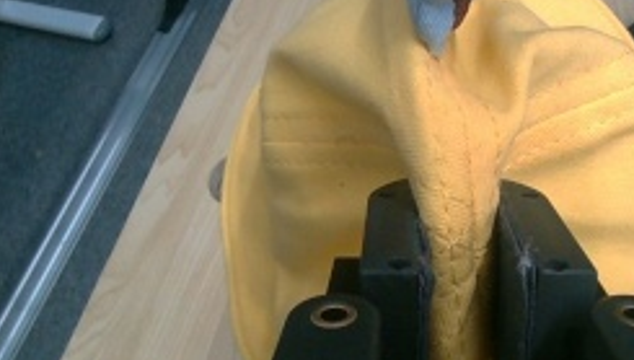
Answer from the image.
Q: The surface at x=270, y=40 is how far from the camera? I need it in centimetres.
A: approximately 57.8 centimetres
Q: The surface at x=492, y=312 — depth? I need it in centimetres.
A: approximately 9.1 centimetres
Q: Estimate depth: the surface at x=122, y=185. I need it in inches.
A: approximately 53.2 inches
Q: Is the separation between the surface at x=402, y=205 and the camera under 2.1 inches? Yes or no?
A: no
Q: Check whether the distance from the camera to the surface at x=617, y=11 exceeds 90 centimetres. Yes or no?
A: no
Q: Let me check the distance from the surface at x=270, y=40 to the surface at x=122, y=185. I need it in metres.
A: approximately 0.879 metres
